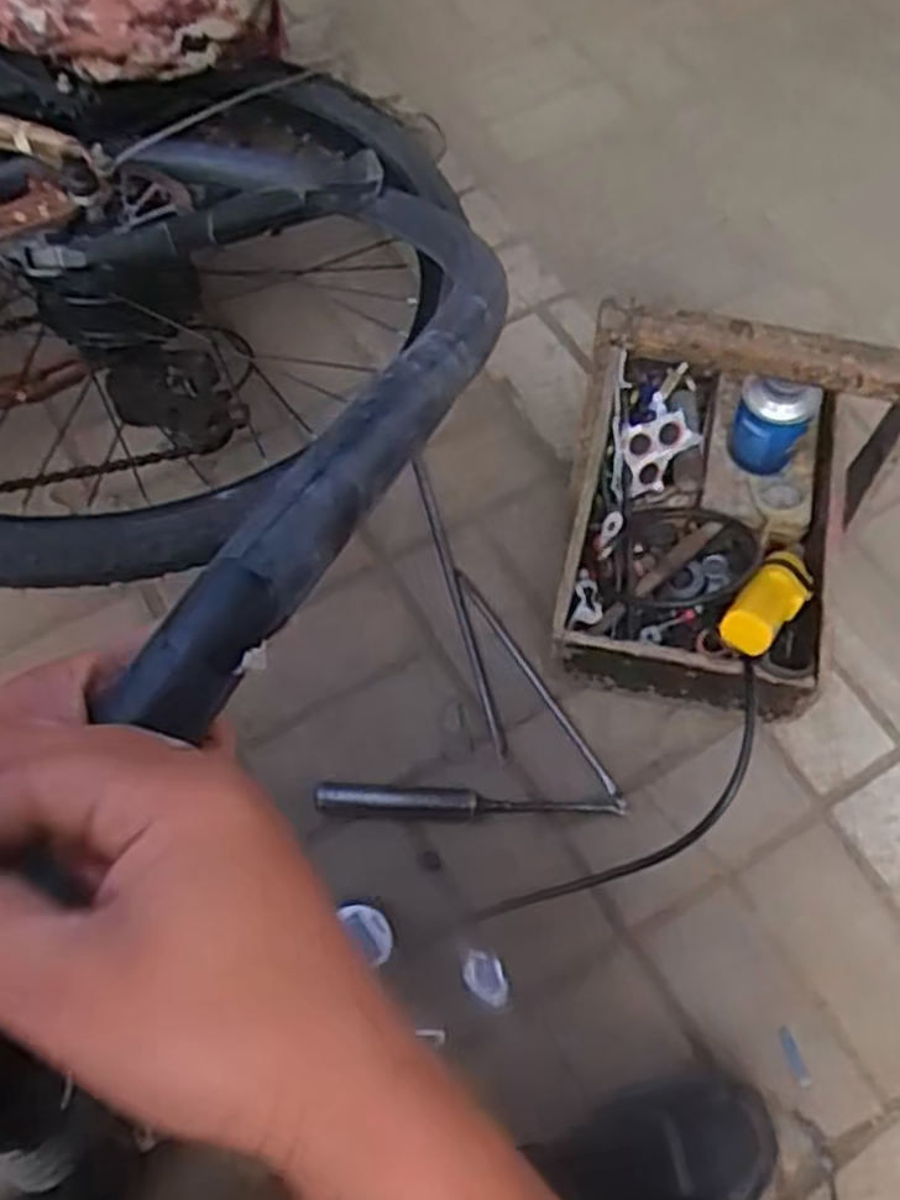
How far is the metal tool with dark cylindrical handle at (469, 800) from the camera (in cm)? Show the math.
Endpoints: (314, 798), (622, 814)
Real size ≈ 25.9 cm
Apparent size = √((622 − 314)² + (814 − 798)²) = 308 px
Focal length ≈ 940 px
Distance from the camera = focal length × real size / apparent size = 940 × 25.9 / 308 = 79.0 cm
